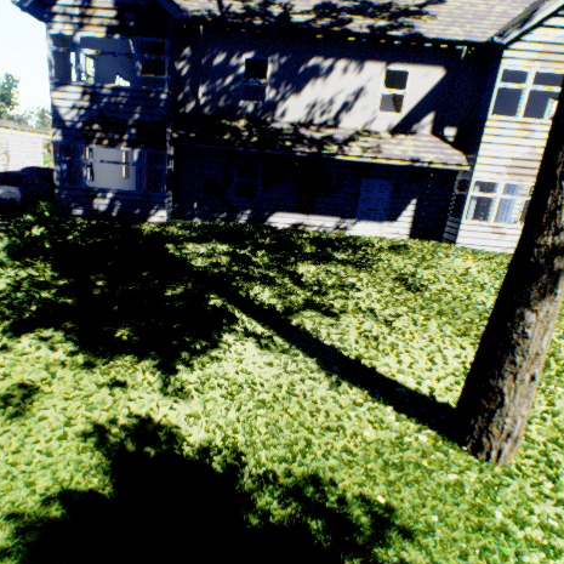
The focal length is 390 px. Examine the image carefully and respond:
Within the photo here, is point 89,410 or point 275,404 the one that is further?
point 275,404

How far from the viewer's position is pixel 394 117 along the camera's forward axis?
14883mm

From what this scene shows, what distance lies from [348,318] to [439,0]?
1445 cm

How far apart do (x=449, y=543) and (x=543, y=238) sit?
11.3 ft

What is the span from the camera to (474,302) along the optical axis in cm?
1030

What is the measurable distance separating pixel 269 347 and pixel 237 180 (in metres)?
9.83

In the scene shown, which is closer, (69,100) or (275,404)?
(275,404)

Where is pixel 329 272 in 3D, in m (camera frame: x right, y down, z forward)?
(1.25, -0.25, 10.93)

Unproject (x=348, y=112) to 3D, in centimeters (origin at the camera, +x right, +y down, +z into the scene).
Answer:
(237, -623, 1475)

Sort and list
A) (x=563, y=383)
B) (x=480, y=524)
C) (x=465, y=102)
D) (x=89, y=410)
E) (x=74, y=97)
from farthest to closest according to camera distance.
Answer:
(x=465, y=102) > (x=74, y=97) > (x=563, y=383) > (x=89, y=410) > (x=480, y=524)

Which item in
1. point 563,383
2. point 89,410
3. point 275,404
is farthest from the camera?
point 563,383

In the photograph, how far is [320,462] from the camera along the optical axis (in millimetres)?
4858

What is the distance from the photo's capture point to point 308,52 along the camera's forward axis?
14.1m

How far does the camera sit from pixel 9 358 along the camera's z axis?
5.63 meters

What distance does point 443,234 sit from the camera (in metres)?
16.2

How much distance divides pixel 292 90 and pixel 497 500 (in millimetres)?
13743

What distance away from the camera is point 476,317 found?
30.6 ft

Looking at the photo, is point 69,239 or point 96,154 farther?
point 96,154

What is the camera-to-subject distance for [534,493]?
5.00 meters

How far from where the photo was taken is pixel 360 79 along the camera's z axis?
14469mm

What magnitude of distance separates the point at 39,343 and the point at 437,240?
1409cm

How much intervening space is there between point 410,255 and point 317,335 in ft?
23.8

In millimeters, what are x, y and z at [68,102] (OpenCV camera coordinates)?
(-7520, -6292, 13063)
